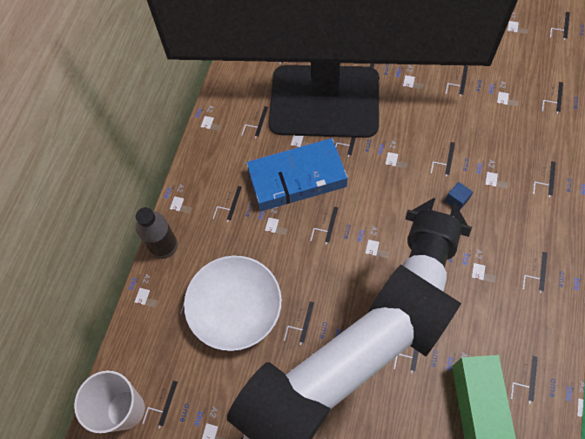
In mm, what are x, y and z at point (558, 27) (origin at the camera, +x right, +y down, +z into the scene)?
(564, -407, 1254)

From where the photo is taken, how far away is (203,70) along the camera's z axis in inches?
77.46

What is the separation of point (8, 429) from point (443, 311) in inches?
41.29

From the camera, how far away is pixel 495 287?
1026 mm

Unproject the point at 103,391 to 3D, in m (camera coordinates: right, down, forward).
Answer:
(-0.303, 0.275, 0.928)

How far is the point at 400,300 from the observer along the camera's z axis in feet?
2.159

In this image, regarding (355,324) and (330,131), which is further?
(330,131)

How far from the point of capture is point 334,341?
2.115 ft

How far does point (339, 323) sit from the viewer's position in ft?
3.311

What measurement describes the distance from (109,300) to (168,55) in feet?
2.644

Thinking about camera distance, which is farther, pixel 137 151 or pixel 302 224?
pixel 137 151

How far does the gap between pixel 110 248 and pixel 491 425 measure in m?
1.066

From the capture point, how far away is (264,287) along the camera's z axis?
1.025 metres

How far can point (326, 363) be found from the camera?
619 millimetres

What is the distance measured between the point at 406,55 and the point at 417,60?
0.025m

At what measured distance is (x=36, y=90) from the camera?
109.2cm

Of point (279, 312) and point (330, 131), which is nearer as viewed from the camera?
point (279, 312)
